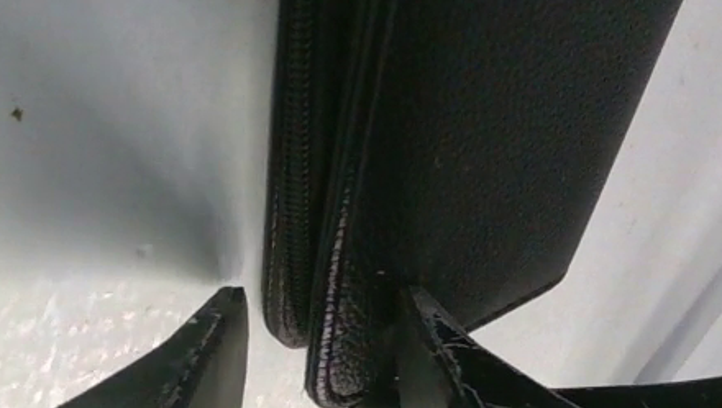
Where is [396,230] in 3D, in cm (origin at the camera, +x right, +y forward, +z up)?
(0.7, 14.8, -0.6)

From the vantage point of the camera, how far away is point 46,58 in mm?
101

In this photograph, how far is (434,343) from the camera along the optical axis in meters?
0.107

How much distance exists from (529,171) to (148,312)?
97mm

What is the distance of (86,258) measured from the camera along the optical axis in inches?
4.93

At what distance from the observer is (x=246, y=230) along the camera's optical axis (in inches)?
5.86

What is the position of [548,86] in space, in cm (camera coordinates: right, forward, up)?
(4.3, 16.6, 2.7)

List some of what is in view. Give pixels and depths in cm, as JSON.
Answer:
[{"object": "black leather pouch", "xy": [481, 48], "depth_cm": 14.2}]

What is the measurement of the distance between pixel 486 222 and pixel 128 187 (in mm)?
88

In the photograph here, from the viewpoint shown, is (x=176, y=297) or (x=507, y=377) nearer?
(x=507, y=377)

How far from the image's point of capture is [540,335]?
0.993ft

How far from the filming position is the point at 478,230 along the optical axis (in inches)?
6.80

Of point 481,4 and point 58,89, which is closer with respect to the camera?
point 58,89

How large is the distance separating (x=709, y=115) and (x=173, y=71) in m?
0.240

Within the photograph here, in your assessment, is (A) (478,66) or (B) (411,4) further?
(A) (478,66)

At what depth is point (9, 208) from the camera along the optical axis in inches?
4.33

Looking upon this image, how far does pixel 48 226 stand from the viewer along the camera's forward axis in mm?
117

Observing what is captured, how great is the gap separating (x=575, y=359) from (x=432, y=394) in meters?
0.284
